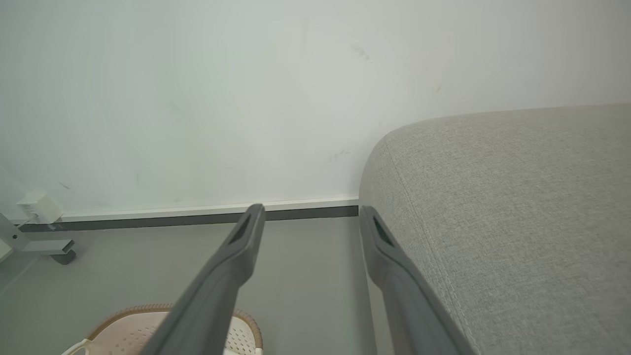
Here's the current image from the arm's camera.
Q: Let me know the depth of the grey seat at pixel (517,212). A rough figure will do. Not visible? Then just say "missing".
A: Around 202 mm.
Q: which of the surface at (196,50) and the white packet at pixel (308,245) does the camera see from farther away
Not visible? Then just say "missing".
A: missing
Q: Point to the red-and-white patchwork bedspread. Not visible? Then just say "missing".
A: missing
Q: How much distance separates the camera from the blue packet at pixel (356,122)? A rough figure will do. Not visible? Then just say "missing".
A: missing
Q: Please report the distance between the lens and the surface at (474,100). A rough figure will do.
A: The camera is 505 mm from the surface at (474,100).
